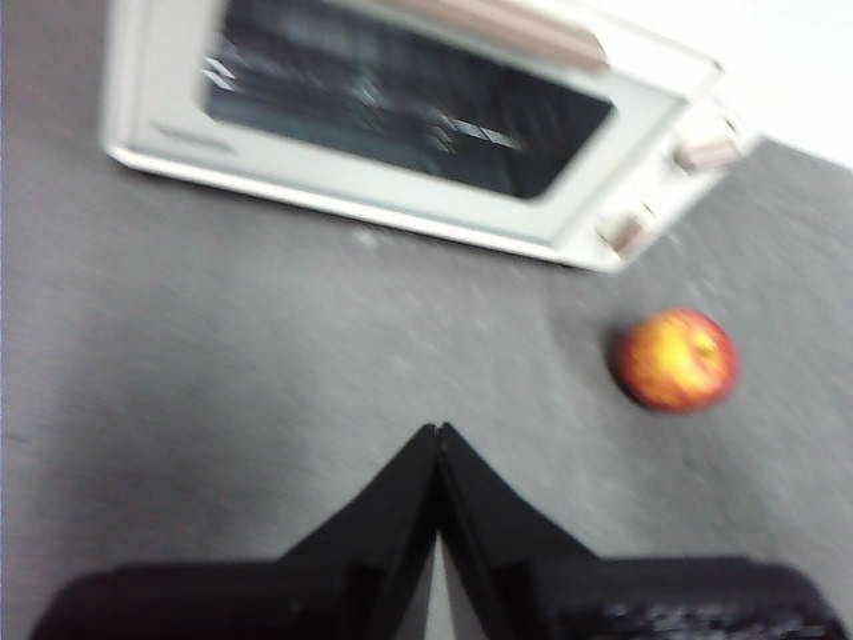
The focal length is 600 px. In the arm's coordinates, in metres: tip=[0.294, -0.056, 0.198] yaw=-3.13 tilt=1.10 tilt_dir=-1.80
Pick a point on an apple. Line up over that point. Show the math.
Apple: pixel (677, 358)
Spot straight below the gripper: (252, 633)
Offset right in the image ≈ 0.246 m
Offset up in the image ≈ 0.183 m
Image right, in the arm's axes = (cos(yaw), sin(yaw)) = (cos(-3.13), sin(-3.13)) = (-1.000, -0.012)
Image up, in the arm's axes = (-sin(yaw), cos(yaw)) = (0.012, -1.000)
Move = offset right × image right + offset up × image up = 0.246 × (-1.000, -0.012) + 0.183 × (0.012, -1.000) = (-0.244, -0.186) m
New position = tip + move = (0.294, -0.056) + (-0.244, -0.186) = (0.050, -0.242) m
Length of the move = √((-0.244)² + (-0.186)²) = 0.307 m
Lined up before moving (within 0.02 m)? 0.307 ≥ 0.02, so no
